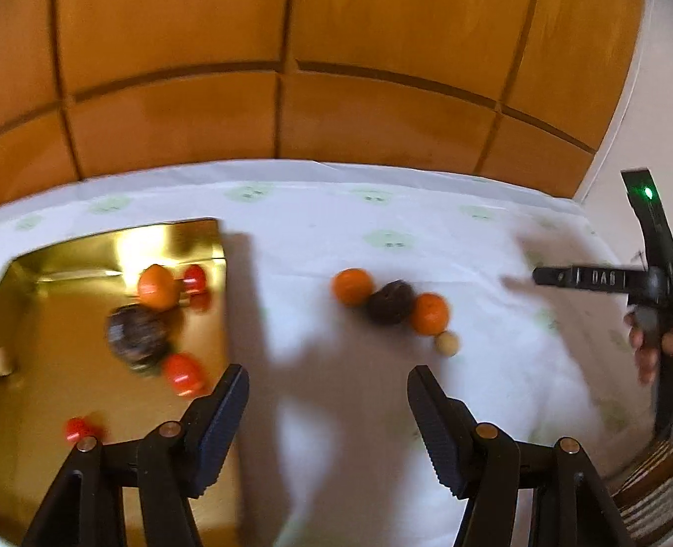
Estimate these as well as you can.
- camera to the point at (314, 480) distance pls
- Depth: 0.169 meters.
- How far is the point at (404, 77) from me, looking through this camera?
- Maybe 0.401 meters.
- Determine the additional camera distance of the point at (310, 26) over the point at (455, 422).
- The gap is 0.245 meters.
- How far back from the lens is the point at (475, 129)?
- I'd estimate 0.482 meters.
- Taking 0.4 meters as the threshold, is the point at (425, 463) beyond it from the camera? Yes or no?
- No.
- Depth estimate for the point at (548, 432), please.
- The point at (548, 432) sits about 0.208 meters away.
